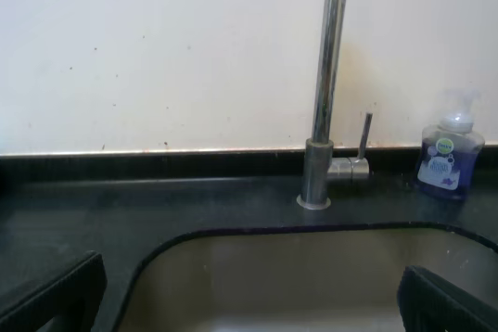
In the direction the gripper is pointing, how far off is the faucet?
0.300 m

Relative to my gripper, is the faucet on the left or the right?
Right

